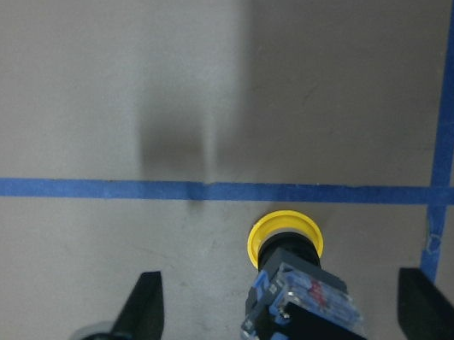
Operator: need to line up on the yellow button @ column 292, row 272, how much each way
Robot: 0.5 centimetres right, 0.6 centimetres up.
